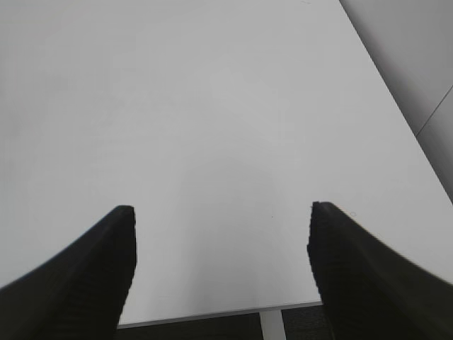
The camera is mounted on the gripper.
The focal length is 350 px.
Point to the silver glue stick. Not in this picture
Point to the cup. Cup not visible
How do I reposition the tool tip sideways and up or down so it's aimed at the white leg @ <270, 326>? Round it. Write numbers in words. Four centimetres right; twenty-one centimetres down
